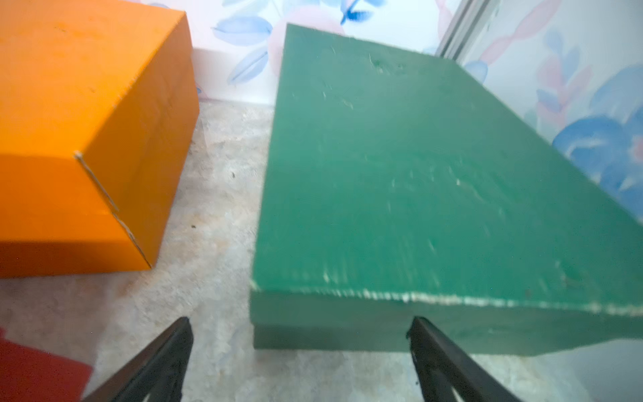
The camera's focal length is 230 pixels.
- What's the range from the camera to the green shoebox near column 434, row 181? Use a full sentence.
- The estimated depth of the green shoebox near column 434, row 181 from the camera is 142 millimetres.
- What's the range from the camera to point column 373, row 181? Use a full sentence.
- The estimated depth of point column 373, row 181 from the camera is 131 millimetres.
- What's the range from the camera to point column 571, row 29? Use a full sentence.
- The estimated depth of point column 571, row 29 from the camera is 255 millimetres.
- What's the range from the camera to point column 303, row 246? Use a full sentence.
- The estimated depth of point column 303, row 246 from the camera is 94 millimetres.
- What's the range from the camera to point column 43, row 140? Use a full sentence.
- The estimated depth of point column 43, row 140 from the camera is 106 millimetres.
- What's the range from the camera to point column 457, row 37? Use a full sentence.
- The estimated depth of point column 457, row 37 from the camera is 366 millimetres.
